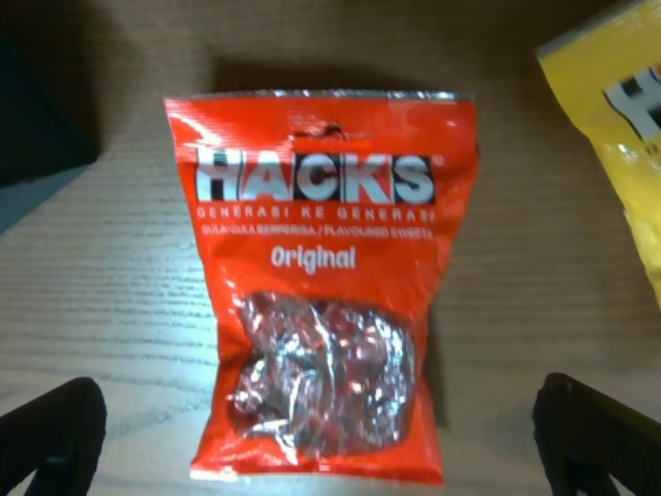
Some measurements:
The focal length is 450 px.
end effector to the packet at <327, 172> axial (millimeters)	85
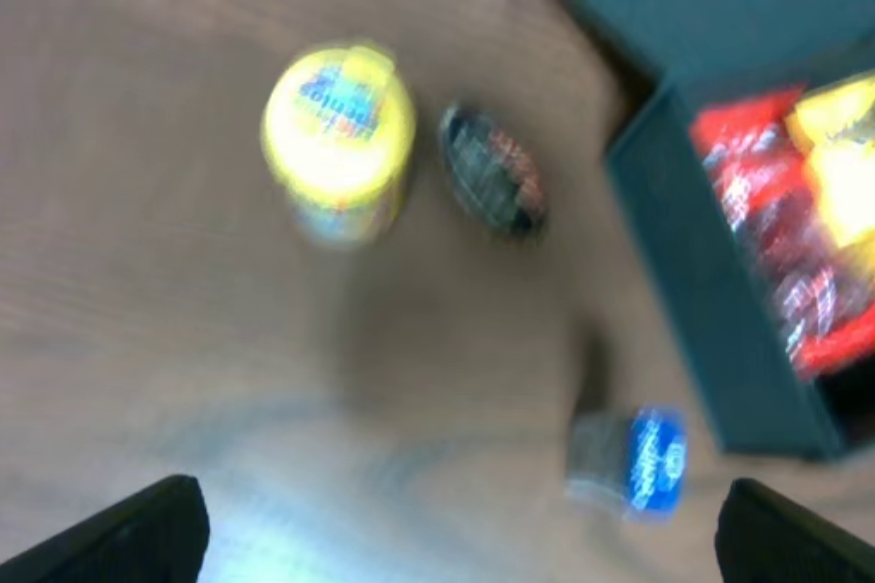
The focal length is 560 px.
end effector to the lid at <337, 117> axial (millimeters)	148
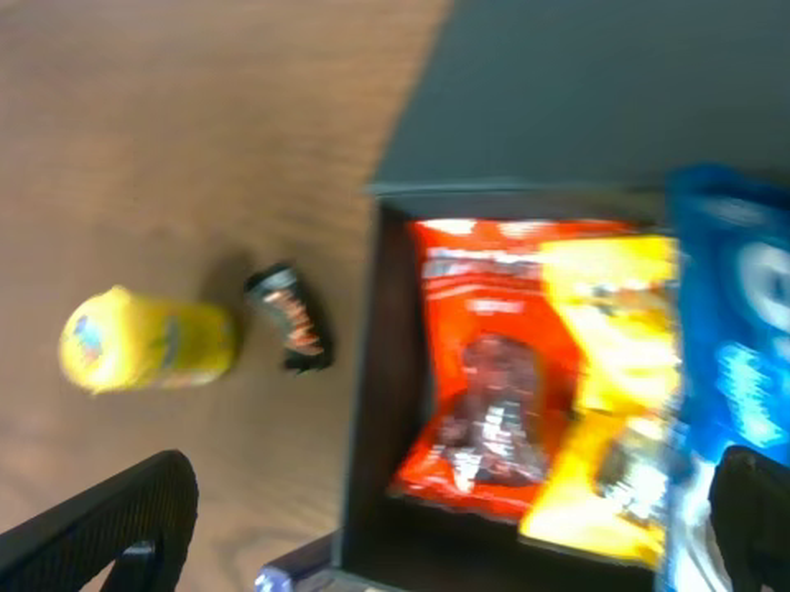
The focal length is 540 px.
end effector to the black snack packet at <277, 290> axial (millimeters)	251
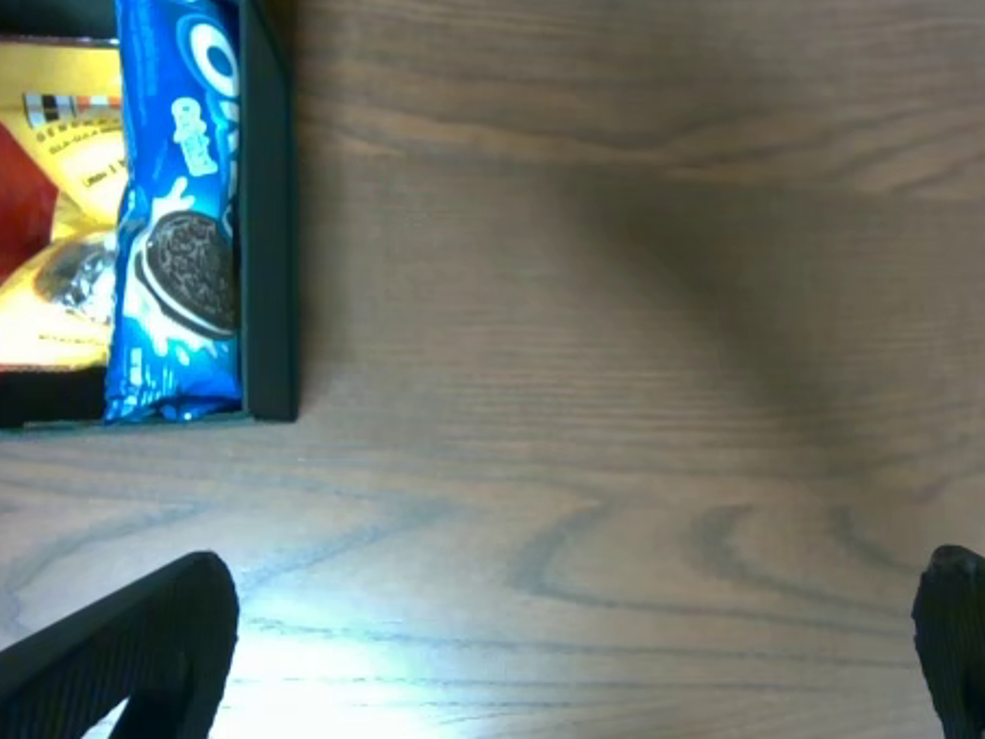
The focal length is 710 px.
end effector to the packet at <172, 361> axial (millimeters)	145
